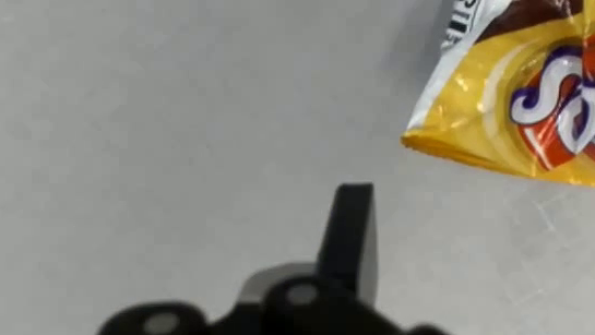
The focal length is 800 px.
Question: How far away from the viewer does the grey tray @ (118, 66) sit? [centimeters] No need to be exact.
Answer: 25

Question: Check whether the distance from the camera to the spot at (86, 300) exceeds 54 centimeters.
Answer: no

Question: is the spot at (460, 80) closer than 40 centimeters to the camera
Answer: yes

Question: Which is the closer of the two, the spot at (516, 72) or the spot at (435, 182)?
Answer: spot at (516, 72)

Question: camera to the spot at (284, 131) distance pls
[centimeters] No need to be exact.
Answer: 25

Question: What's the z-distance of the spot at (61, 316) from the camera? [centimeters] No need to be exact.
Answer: 28

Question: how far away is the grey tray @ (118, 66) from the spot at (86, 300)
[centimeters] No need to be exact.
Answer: 8

